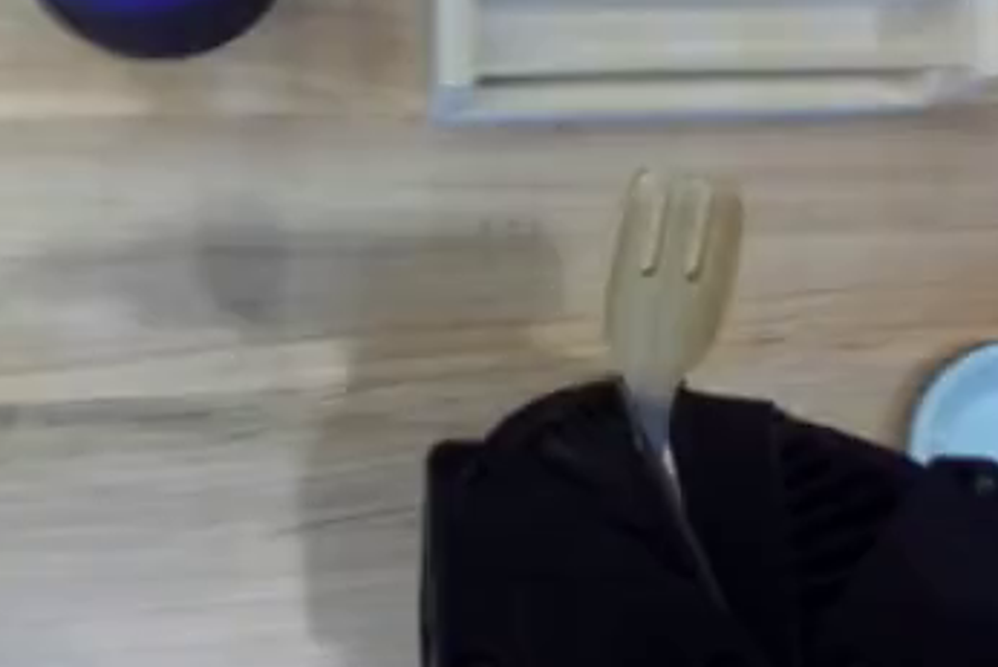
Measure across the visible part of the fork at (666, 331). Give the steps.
True size ≈ 2.0 cm
Opposite edges: (603, 319), (713, 340)
Size in the image = √((713 - 603)² + (340 - 319)²) = 112 px
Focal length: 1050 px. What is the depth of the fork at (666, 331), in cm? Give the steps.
Depth = focal length × true size / size in the image = 1050 × 2.0 / 112 = 18.8 cm
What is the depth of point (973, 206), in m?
0.375
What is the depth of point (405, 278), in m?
0.351
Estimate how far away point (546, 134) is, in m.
0.360
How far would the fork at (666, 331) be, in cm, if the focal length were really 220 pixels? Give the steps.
Depth = focal length × true size / size in the image = 220 × 2.0 / 112 = 3.9 cm
